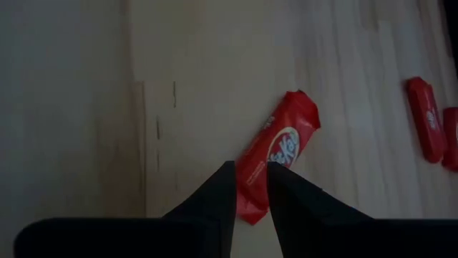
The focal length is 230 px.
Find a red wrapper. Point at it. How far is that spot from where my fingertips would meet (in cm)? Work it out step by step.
Where the fingertips would meet: pixel (254, 170), depth ≈ 10.9 cm
Red wrapper: pixel (279, 143), depth ≈ 14.5 cm
Forward = object depth − fingertip depth = 14.5 − 10.9 = 3.6 cm
Right of the fingertips ≈ 1.9 cm
Down from the fingertips ≈ -1.1 cm
Total distance = √(forward² + right² + down²) = √(3.6² + 1.9² + (-1.1)²) = 4.2 cm
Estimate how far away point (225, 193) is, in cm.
7.3
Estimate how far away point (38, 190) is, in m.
0.10
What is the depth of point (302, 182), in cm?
8.2
